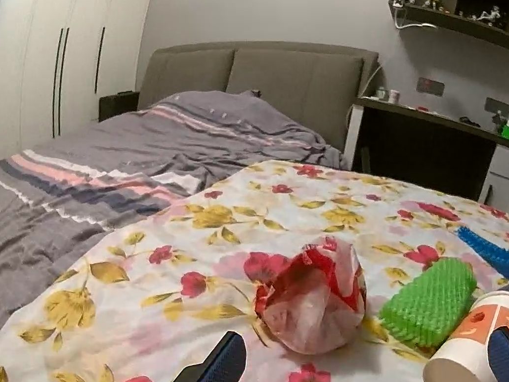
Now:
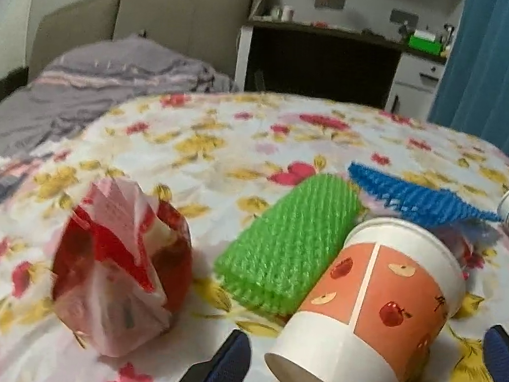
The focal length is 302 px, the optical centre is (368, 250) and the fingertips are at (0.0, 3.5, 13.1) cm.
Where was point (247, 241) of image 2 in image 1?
[407, 297]
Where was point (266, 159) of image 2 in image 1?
[400, 239]
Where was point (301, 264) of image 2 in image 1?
[445, 315]
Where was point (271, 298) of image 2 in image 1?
[421, 335]
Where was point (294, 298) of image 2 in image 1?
[441, 335]
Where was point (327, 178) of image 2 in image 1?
[455, 262]
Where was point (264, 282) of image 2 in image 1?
[422, 323]
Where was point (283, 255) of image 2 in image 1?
[434, 308]
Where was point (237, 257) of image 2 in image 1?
[401, 306]
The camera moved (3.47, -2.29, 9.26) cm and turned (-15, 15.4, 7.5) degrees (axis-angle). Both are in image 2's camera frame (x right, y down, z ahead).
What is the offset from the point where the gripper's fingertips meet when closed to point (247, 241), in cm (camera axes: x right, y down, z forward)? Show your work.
In image 1: (407, 297)
Lens distortion: too large to triangulate
Estimated depth ≈ 16.7 cm
Right of the camera ≈ -7.1 cm
Down from the camera ≈ -0.5 cm
From the fingertips = (right, down, depth) − fingertips = (-7.1, -0.5, 16.7) − (0.0, 3.5, 13.1) = (-7.1, -4.0, 3.6) cm
Between the fingers? no
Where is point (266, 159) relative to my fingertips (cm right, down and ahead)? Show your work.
In image 1: (400, 239)
Lens distortion: too large to triangulate
Estimated depth ≈ 30.3 cm
Right of the camera ≈ -11.1 cm
Down from the camera ≈ -9.9 cm
From the fingertips = (right, down, depth) − fingertips = (-11.1, -9.9, 30.3) − (0.0, 3.5, 13.1) = (-11.1, -13.4, 17.2) cm
Between the fingers? no
